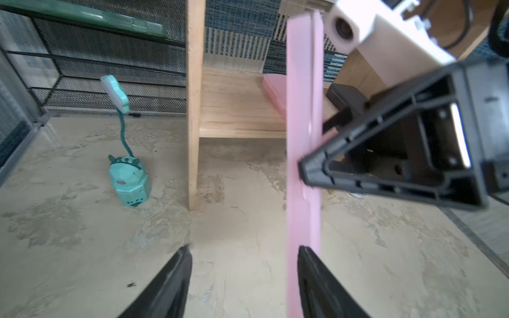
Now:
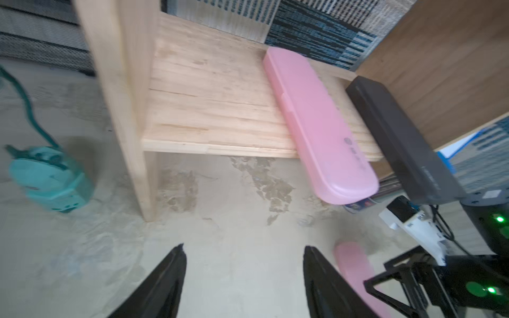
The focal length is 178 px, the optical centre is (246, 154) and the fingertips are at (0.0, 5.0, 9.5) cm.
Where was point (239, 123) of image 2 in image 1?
[252, 118]
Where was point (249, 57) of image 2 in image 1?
[252, 82]
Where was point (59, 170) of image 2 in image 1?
[137, 169]
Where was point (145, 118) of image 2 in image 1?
[199, 119]
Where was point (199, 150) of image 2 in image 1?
[230, 134]
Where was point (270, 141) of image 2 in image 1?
[272, 127]
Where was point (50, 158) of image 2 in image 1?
[132, 161]
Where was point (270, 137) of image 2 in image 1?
[272, 125]
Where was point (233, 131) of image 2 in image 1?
[248, 123]
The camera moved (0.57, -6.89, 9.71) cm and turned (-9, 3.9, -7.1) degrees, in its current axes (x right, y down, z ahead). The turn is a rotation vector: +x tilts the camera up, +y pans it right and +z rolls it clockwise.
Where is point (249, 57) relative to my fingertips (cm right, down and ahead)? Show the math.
In image 1: (252, 82)
Lens distortion: small
Corrected for the turn = (252, 82) rotated by (9, -3.9, 7.1) degrees = (251, 48)
Disparity in y = 48 - 57 = -9 px, too small to triangulate
Estimated depth ~ 25.6 cm
Right of the camera ~ 0.4 cm
Down from the camera ~ -13.0 cm
From the fingertips = (right, down, depth) - fingertips = (0.4, -13.0, 25.6) - (0.0, 5.0, 9.5) = (0.4, -18.0, 16.1) cm
Between the fingers? no
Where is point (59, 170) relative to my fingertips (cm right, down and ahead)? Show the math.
In image 1: (137, 169)
Lens distortion: small
Corrected for the turn = (137, 169) rotated by (9, -3.9, 7.1) degrees = (120, 126)
Disparity in x = 120 - 59 = 61 px
Pixels from centre = 120 - 246 = -126 px
Depth = (focal length * move right - pixels from centre * move ahead) / disparity = (178 * 0.57 - (-126) * 9.71) / 61 = (101.46 - (-1223.46)) / 61 = 1324.92 / 61 = 21.7 cm
Right of the camera = (x - centre x) * depth / focal length = (59 - 246) * 21.7 / 178 = -22.8 cm
Down from the camera = (y - centre y) * depth / focal length = (170 - 154) * 21.7 / 178 = 2.0 cm
From the fingertips = (right, down, depth) - fingertips = (-22.8, 2.0, 21.7) - (0.0, 5.0, 9.5) = (-22.8, -3.0, 12.2) cm
Between the fingers? no
